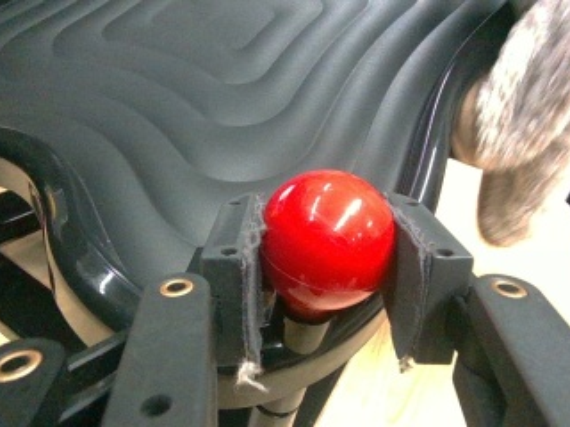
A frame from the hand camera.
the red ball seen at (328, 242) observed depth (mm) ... 82
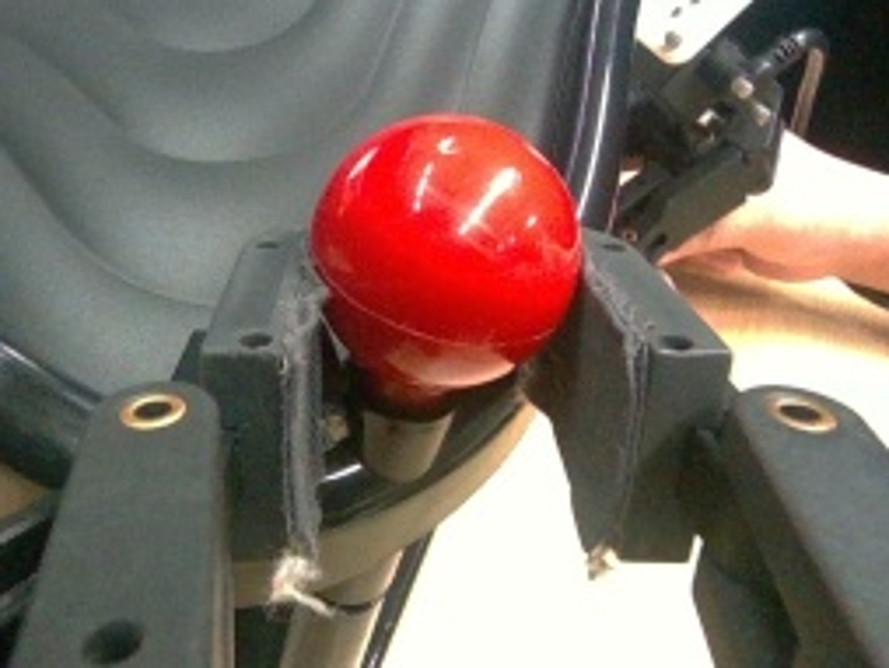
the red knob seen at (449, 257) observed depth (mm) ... 84
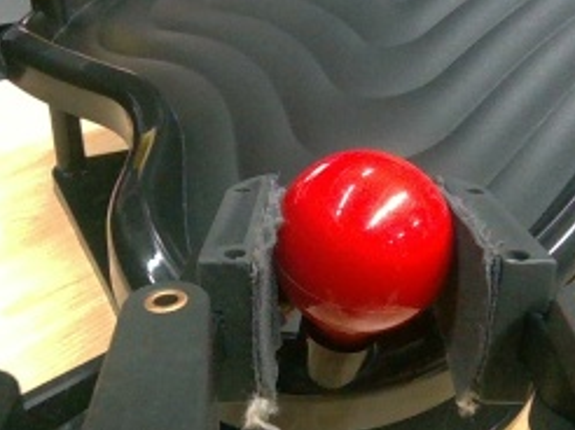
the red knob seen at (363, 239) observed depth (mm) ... 82
